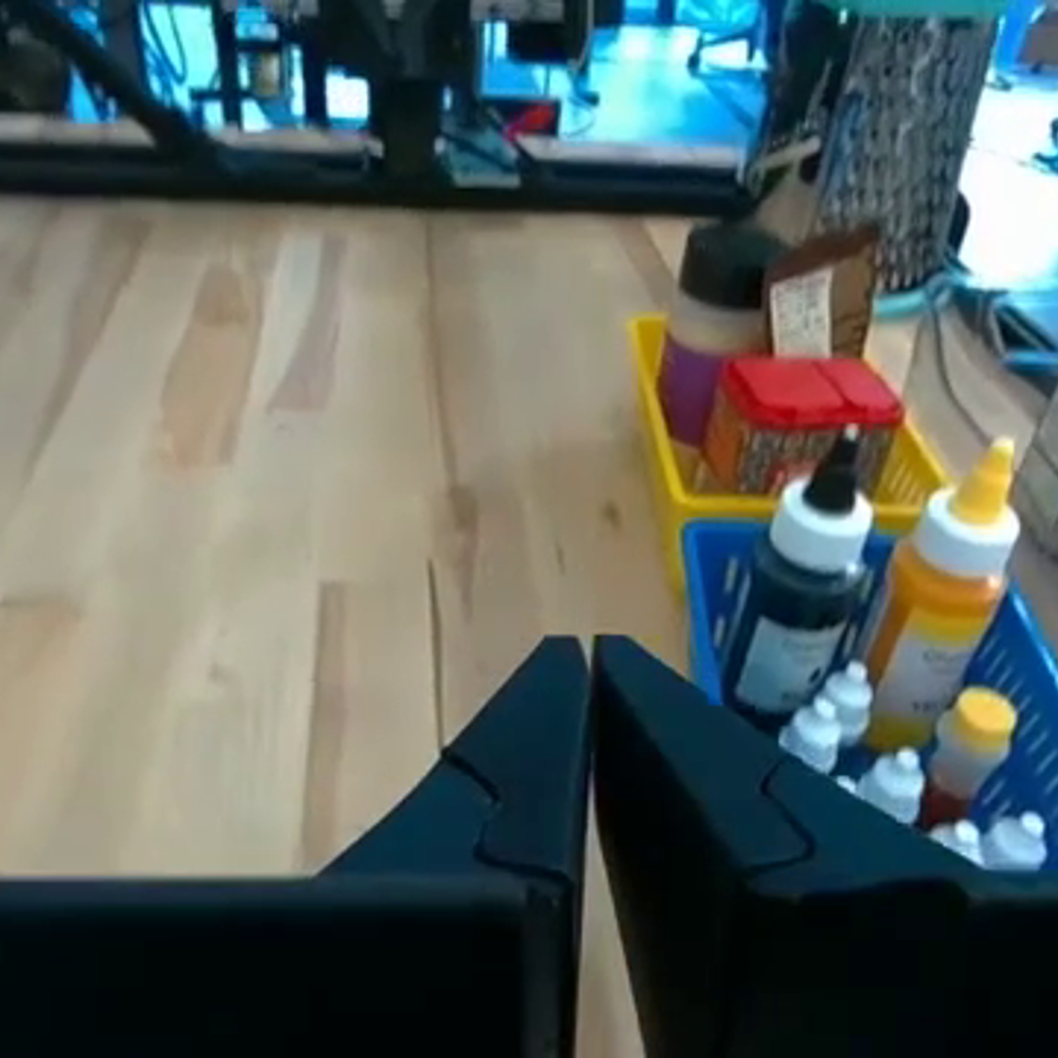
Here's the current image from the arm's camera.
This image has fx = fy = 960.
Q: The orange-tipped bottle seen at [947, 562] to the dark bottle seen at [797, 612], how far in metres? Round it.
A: Just about 0.05 metres.
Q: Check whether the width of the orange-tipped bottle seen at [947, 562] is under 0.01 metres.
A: No.
